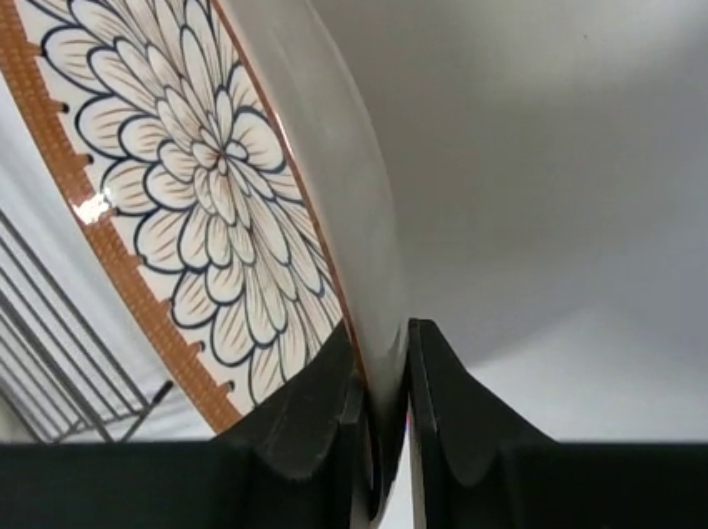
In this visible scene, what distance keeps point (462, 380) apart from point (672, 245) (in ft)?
0.269

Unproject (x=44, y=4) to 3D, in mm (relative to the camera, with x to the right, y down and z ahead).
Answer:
(-90, -76, 193)

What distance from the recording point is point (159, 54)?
0.190 m

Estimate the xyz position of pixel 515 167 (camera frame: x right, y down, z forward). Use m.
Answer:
(0.042, -0.025, 0.168)

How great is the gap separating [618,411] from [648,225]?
0.214ft

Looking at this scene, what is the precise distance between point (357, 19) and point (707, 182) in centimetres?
9.7

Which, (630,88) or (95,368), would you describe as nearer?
(630,88)

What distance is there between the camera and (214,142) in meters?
0.198

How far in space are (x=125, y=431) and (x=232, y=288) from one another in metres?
0.293

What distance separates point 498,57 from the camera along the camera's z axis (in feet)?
0.506

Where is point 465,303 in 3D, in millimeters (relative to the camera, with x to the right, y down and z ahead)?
(35, 12, 205)

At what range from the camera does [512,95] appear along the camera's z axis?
15.7 cm

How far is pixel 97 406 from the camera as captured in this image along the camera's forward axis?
483 mm

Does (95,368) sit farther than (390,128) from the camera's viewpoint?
Yes

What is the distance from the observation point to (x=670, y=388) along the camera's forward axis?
175 mm

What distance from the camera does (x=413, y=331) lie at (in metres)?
0.131

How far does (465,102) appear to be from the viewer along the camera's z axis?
16.6cm

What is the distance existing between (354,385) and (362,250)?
21 millimetres

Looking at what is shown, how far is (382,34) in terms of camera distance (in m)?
0.171

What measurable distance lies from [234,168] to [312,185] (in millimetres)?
108

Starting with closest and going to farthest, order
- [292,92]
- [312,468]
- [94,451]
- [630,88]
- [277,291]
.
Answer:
1. [94,451]
2. [312,468]
3. [292,92]
4. [630,88]
5. [277,291]

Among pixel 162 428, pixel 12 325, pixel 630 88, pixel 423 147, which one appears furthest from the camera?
pixel 12 325

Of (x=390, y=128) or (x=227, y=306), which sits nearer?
(x=390, y=128)
